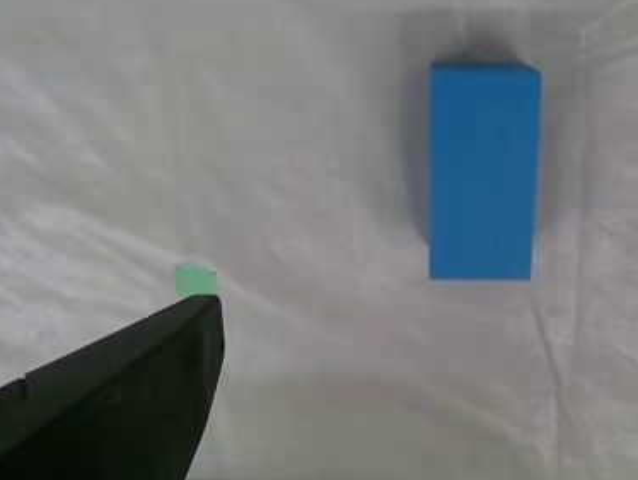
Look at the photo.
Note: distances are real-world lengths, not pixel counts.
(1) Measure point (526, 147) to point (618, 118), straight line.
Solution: approx 5.8 cm
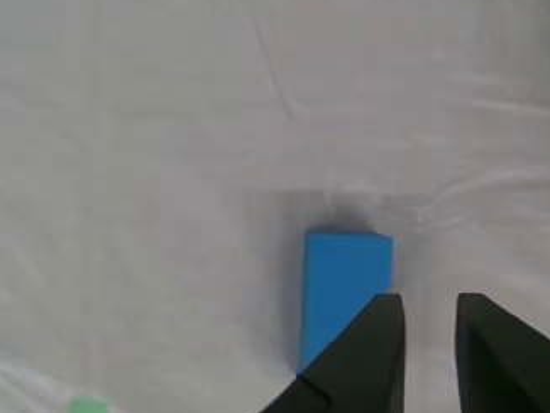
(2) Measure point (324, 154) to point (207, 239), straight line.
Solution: approx 7.4 cm
